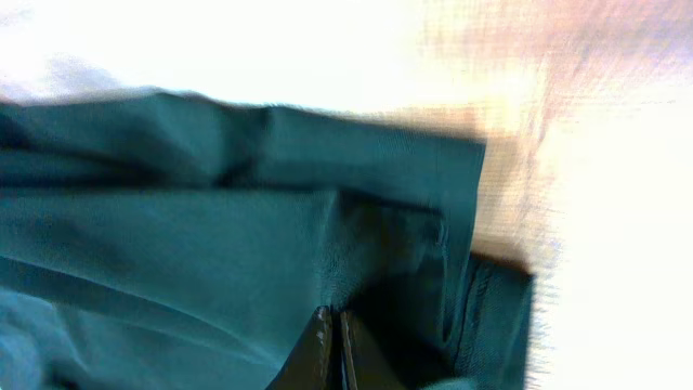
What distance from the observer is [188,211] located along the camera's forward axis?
0.197 meters

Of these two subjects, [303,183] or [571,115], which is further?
[303,183]

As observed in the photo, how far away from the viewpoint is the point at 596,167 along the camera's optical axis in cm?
12.6

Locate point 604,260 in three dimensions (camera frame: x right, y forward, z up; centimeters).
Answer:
(9.9, 13.2, -2.5)

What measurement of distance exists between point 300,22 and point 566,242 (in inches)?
5.68

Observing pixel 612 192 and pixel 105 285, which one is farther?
pixel 105 285

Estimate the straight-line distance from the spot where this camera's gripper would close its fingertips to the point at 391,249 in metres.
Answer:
0.066

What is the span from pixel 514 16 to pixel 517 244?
0.284 ft

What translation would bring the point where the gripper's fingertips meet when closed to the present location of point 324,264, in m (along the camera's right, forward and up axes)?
(-0.009, 0.073, 0.001)

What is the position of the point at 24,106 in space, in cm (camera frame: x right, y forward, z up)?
(-22.7, 24.8, 6.2)

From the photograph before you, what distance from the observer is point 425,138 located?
0.145 meters

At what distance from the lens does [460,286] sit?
0.494 feet

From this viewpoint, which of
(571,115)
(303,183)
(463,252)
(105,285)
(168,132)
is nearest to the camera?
(571,115)

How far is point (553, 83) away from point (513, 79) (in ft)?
0.044

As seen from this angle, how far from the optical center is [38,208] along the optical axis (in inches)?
8.53

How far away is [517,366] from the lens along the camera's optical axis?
0.153 m

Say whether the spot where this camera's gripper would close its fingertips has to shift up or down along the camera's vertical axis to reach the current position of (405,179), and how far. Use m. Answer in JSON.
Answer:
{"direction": "up", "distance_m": 0.041}

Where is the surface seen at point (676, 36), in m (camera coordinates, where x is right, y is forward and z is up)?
(0.104, 0.109, 0.049)

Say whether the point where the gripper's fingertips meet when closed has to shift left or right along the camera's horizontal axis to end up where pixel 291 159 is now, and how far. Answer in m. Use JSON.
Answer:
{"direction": "left", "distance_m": 0.025}

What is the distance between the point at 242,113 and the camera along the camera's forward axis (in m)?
0.178

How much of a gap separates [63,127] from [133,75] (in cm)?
7.1

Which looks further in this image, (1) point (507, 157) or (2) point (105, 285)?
(2) point (105, 285)

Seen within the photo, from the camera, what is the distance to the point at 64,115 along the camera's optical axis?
0.227m

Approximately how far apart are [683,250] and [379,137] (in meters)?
0.116

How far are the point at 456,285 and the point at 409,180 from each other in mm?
49

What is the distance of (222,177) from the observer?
0.618 feet

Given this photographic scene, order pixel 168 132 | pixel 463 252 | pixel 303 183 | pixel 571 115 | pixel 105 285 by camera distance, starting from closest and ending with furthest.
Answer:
pixel 571 115 → pixel 463 252 → pixel 303 183 → pixel 168 132 → pixel 105 285
